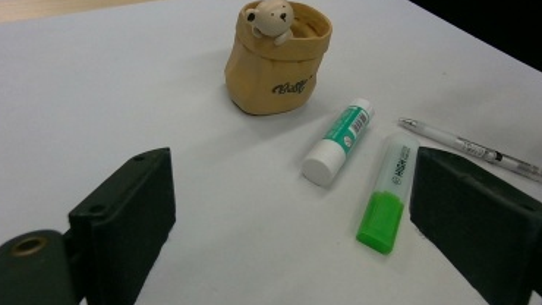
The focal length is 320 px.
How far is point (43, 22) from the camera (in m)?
0.330
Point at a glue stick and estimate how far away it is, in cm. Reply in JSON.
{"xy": [339, 142], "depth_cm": 24.8}
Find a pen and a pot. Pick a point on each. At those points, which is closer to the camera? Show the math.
Pen: pixel (476, 150), depth ≈ 29.6 cm
Pot: pixel (277, 57), depth ≈ 24.5 cm
Compare the depths: 24.5 < 29.6
Closer to the camera: pot
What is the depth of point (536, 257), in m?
0.064
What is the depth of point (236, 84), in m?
0.274
